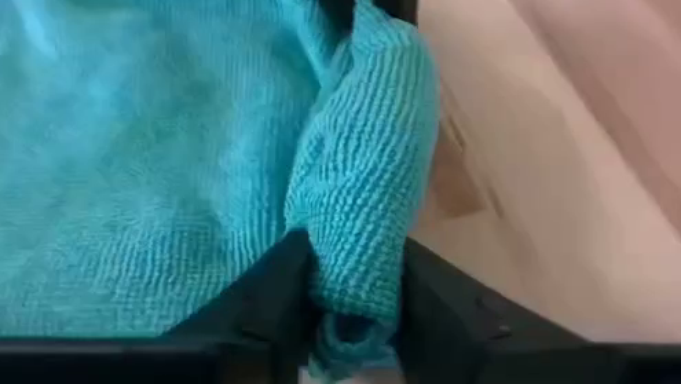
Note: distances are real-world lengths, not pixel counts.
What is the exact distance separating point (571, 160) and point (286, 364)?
11.0cm

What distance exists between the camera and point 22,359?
0.033 m

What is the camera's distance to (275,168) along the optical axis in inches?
4.64

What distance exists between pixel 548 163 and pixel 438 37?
0.061 metres

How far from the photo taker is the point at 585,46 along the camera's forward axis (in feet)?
0.531

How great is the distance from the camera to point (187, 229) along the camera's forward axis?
11.5cm

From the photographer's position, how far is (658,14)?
170mm

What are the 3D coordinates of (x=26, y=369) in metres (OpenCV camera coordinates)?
(-0.024, 0.014, 0.033)

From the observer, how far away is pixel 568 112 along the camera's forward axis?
0.482ft

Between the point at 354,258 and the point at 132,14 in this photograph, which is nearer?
the point at 354,258

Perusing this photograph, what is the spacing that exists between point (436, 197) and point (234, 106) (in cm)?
6.6

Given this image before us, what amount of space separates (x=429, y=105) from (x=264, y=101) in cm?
5.1

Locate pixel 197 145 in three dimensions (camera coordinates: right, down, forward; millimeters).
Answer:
(-42, -14, 128)

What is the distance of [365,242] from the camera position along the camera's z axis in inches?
3.31

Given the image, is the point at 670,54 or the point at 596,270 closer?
the point at 596,270

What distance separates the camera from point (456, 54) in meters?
0.160

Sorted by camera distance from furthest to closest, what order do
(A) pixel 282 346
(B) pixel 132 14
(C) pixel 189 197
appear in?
(B) pixel 132 14 > (C) pixel 189 197 > (A) pixel 282 346

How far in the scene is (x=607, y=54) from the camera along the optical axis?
0.525ft

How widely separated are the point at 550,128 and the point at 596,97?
22 mm

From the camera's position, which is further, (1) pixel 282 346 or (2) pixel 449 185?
(2) pixel 449 185

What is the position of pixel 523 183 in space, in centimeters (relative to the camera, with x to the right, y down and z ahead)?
(5.3, -0.3, 13.4)

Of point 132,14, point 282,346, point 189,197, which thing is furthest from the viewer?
point 132,14
